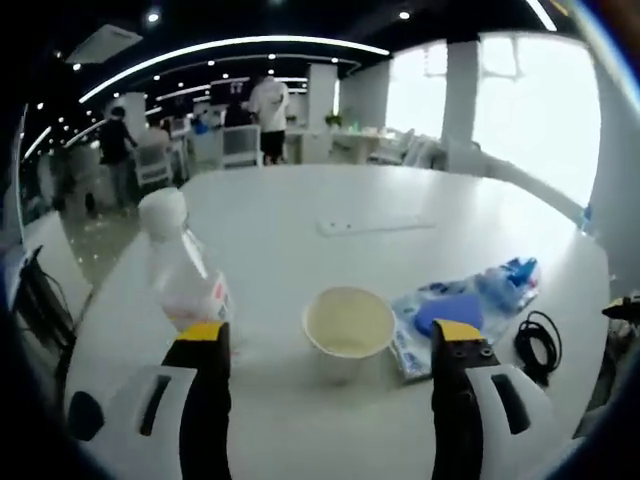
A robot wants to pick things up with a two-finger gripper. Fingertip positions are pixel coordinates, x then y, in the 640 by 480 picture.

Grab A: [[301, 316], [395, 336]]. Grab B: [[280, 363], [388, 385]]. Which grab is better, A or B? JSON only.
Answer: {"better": "A", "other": "slips"}

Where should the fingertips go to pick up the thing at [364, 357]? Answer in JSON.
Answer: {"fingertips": [[295, 330], [393, 350]]}

